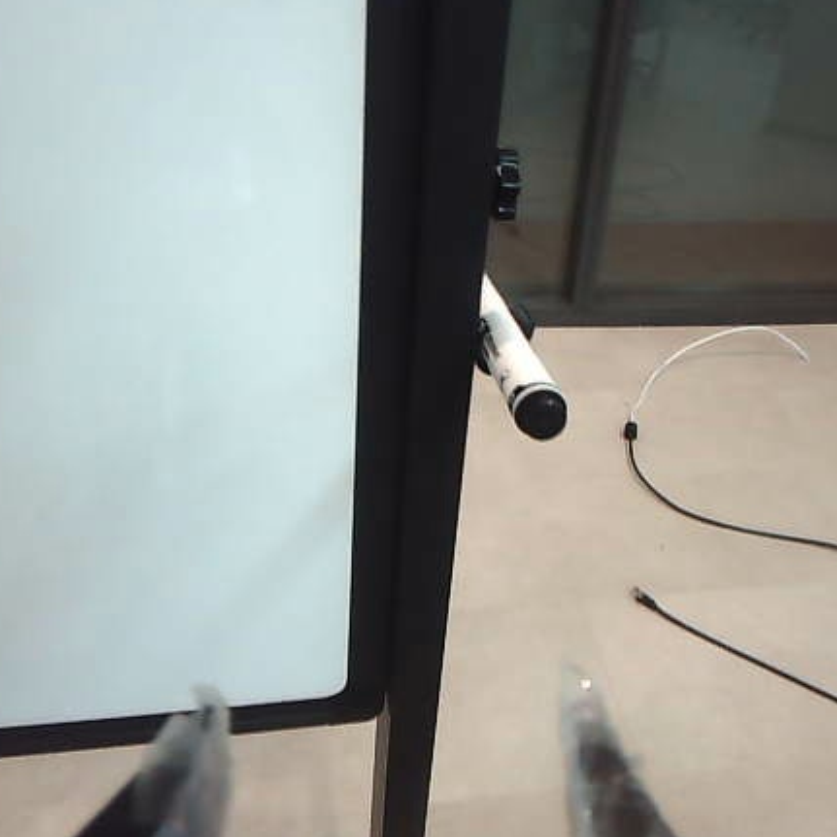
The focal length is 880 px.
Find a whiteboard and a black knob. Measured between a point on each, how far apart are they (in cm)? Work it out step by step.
Whiteboard: at (107, 109), depth: about 23.7 cm
Black knob: at (509, 158), depth: about 26.6 cm
Gap in the image plane: about 10.8 cm
Depth gap = 26.6 - 23.7 = 2.9 cm
Distance = sqrt(gap in the image plane^2 + depth gap^2) = sqrt(10.8^2 + 2.9^2) = 11.2 cm
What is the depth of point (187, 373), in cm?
27.9
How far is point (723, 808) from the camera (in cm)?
107.8
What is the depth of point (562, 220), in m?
2.066
